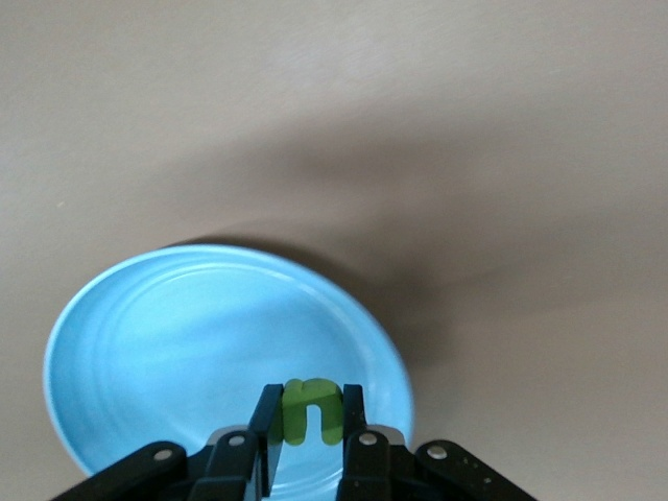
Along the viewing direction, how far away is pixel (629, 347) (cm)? 21.8 cm
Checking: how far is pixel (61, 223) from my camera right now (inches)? 8.1 in
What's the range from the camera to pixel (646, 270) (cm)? 20.2 cm
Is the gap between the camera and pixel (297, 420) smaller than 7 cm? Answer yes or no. no
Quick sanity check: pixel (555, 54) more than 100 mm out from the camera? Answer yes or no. yes
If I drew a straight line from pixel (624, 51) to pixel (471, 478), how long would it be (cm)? 18.0 cm
